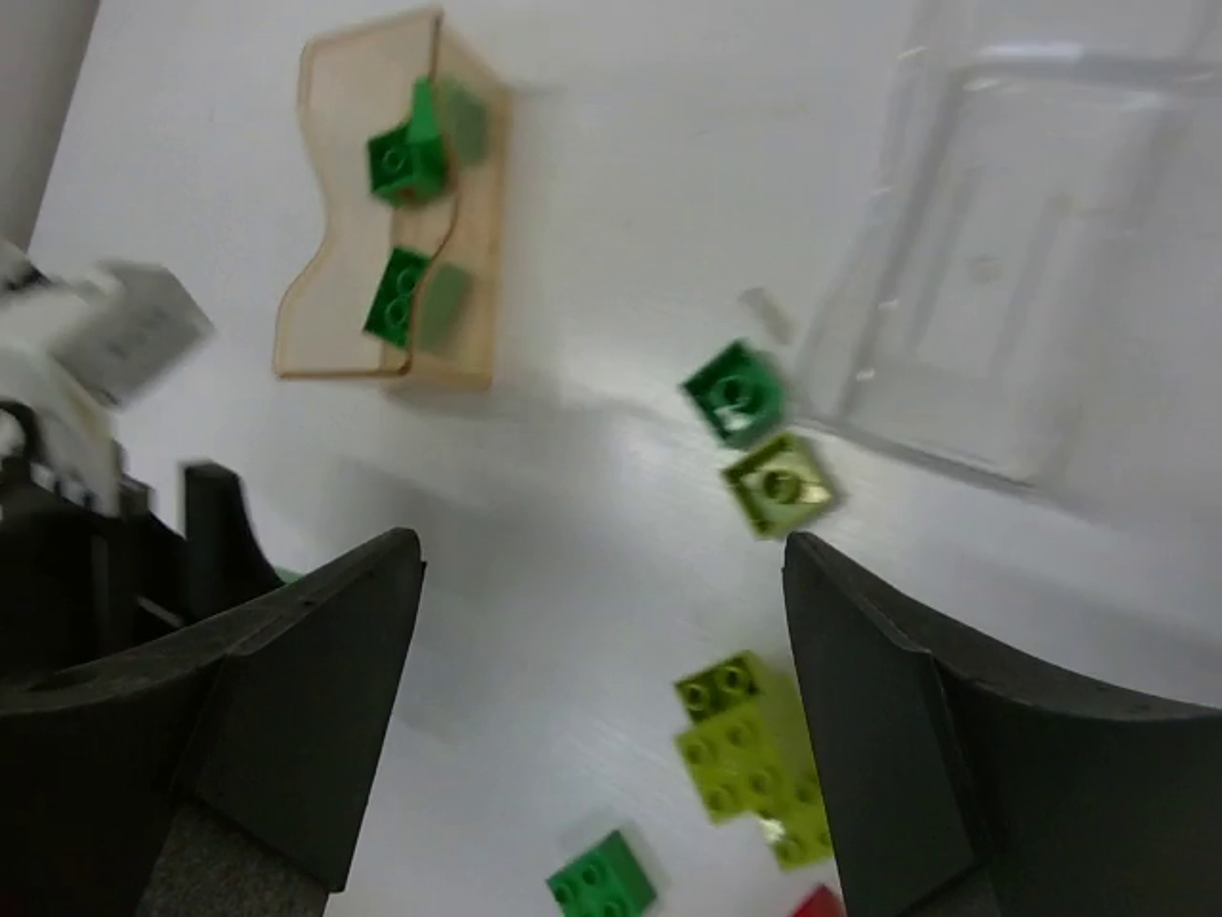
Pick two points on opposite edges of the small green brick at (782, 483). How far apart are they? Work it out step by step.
True size ≈ 3.3 cm
Opposite edges: (742, 507), (817, 464)
Apparent size = √((817 - 742)² + (507 - 464)²) = 86 px
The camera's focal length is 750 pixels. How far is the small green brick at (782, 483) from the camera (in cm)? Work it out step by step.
Distance from the camera = focal length × true size / apparent size = 750 × 3.3 / 86 = 28.8 cm
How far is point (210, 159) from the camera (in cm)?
46.5
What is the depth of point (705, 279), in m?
0.326
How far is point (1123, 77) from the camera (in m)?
0.267
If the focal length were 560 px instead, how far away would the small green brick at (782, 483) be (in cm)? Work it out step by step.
Distance from the camera = focal length × true size / apparent size = 560 × 3.3 / 86 = 21.5 cm
